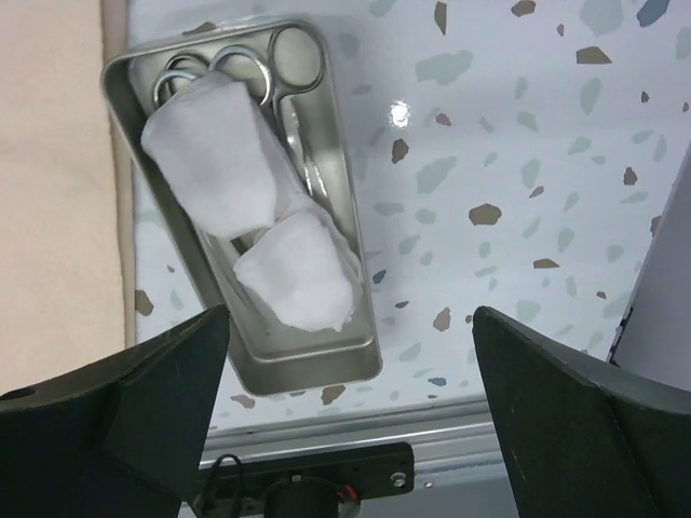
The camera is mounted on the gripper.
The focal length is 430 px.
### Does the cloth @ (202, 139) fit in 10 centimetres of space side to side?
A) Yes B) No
A) Yes

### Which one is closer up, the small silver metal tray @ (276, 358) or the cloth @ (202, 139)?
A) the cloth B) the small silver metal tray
A) the cloth

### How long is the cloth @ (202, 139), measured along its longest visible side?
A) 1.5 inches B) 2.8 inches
B) 2.8 inches

